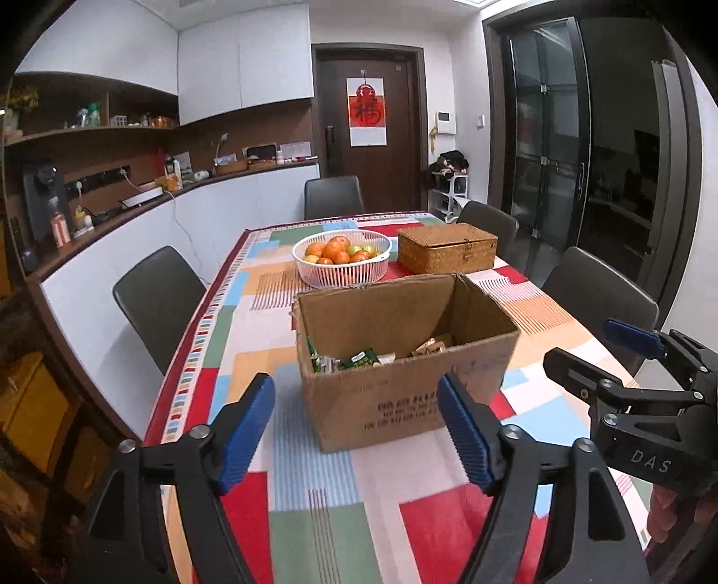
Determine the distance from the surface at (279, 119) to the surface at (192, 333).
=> 200.8 centimetres
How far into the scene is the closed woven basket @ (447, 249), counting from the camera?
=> 63.8 centimetres
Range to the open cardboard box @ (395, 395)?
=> 26.2 centimetres
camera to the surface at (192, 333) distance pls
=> 52.7 centimetres
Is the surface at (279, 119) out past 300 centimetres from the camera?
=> nope
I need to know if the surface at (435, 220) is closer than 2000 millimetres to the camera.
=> yep
